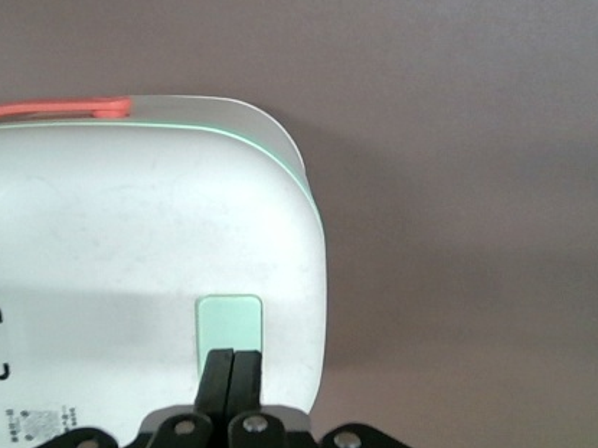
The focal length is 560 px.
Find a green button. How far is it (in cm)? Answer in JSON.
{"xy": [228, 317], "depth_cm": 21.3}
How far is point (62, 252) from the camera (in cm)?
20.8
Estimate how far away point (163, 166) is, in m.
0.20
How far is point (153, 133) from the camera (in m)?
0.21
